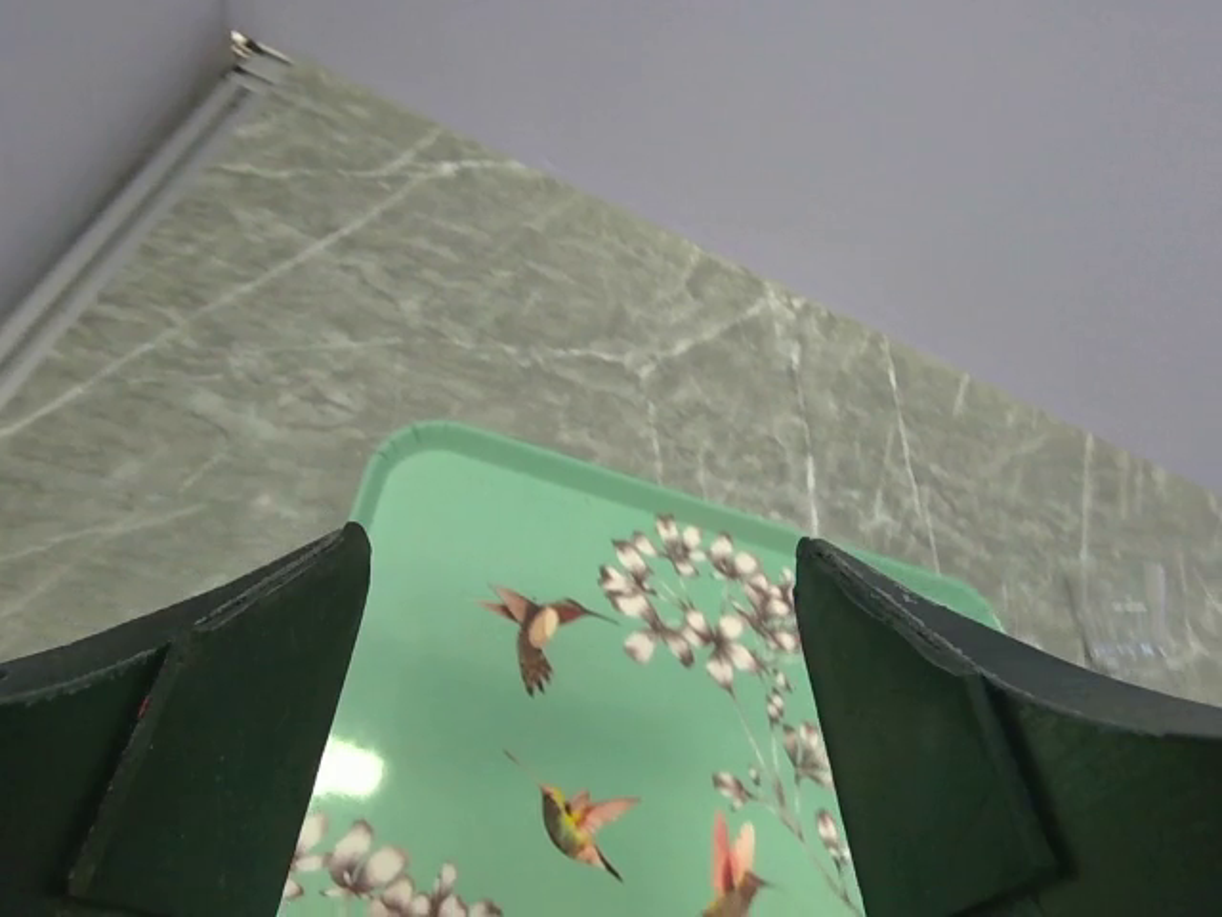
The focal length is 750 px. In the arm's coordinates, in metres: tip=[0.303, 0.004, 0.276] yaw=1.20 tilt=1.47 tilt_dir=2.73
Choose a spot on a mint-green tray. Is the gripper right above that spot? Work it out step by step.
Mint-green tray: at (426, 820)
Where the gripper would land: (387, 775)
Gap right in the image: about 0.022 m
Gap up in the image: about -0.018 m
Image right, in the arm's axes = (cos(yaw), sin(yaw)) = (cos(1.20), sin(1.20)) = (0.362, 0.932)
Image up, in the arm's axes = (-sin(yaw), cos(yaw)) = (-0.932, 0.362)
Move = gap right * image right + gap up * image up = 0.022 * (0.362, 0.932) + (-0.018) * (-0.932, 0.362) = (0.025, 0.014) m
Target = tip + move = (0.303, 0.004) + (0.025, 0.014) = (0.328, 0.018) m
Length of the move = sqrt(0.025^2 + 0.014^2) = 0.029 m
Lined up (within 0.02 m)? 0.029 >= 0.02, so no
